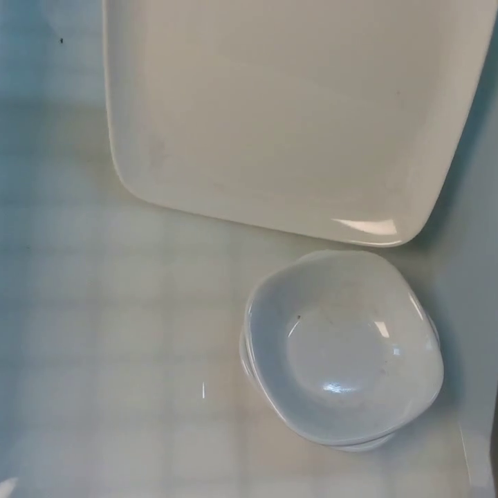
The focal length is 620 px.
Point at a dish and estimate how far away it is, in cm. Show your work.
Position in the image: (342, 346)
Opposite edges: (286, 267), (396, 429)
Apparent span = sqrt((396 - 286)^2 + (429 - 267)^2) = 196 px
True span: about 13.3 cm
Depth = focal length * true span / apparent span = 620 * 13.3 / 196 = 42.1 cm
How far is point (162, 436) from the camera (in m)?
0.40
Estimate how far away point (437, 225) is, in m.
0.49
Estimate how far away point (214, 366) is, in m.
0.42
